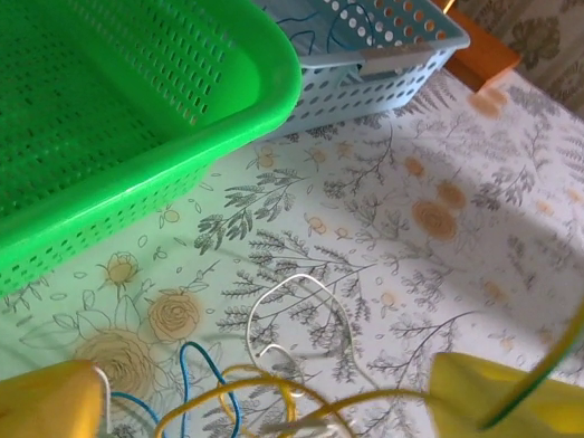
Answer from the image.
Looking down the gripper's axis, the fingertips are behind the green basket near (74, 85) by ten inches.
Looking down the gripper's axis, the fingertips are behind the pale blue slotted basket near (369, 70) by ten inches.
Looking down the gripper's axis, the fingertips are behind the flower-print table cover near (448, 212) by ten inches.
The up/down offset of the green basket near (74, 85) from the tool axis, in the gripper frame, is one inch up.
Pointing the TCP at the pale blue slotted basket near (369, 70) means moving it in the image up.
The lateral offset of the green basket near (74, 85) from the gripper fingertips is five inches left.
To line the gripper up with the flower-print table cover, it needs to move six inches right.
